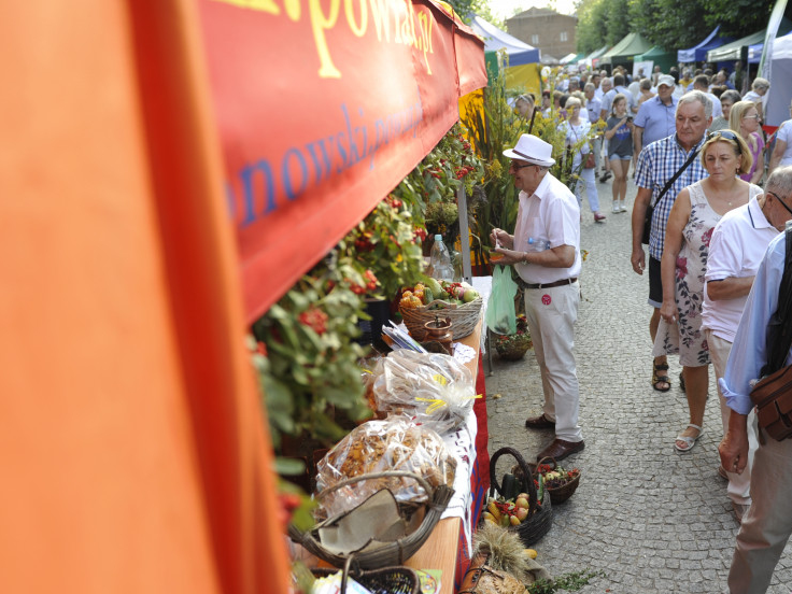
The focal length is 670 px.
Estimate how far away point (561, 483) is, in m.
4.35
